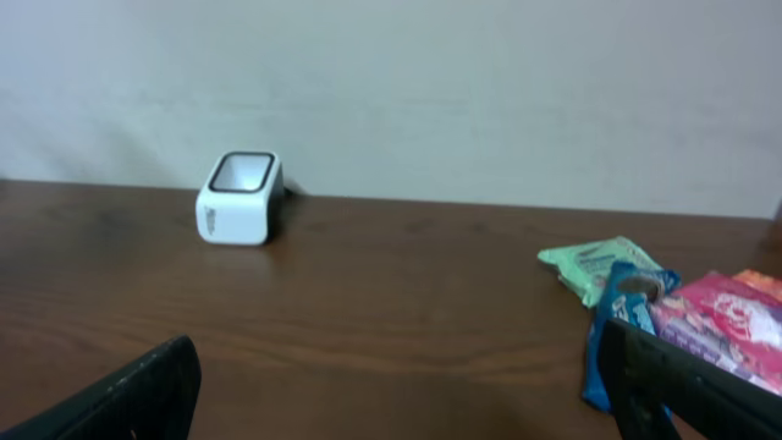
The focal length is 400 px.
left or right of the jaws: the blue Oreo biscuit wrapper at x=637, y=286 right
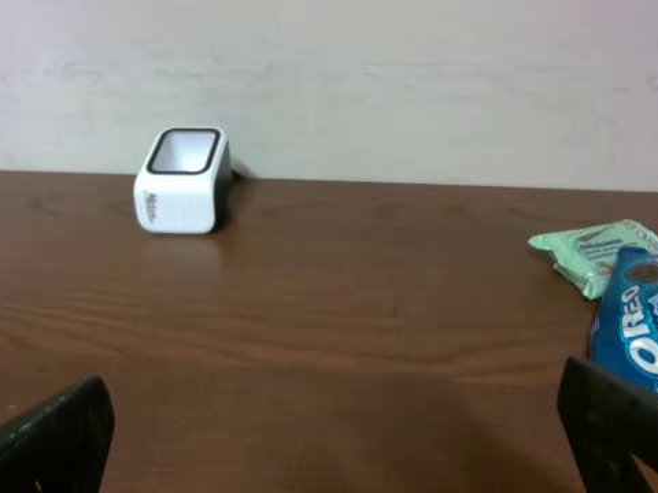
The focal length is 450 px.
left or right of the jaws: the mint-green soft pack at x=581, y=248 right
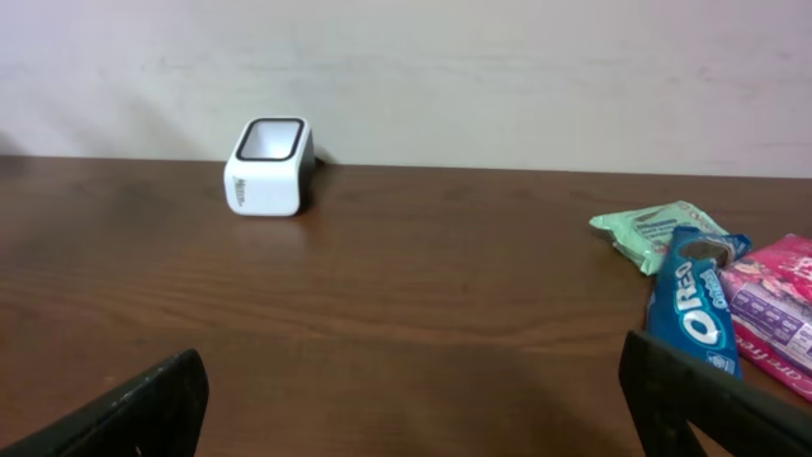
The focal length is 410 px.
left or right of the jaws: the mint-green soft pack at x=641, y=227 right
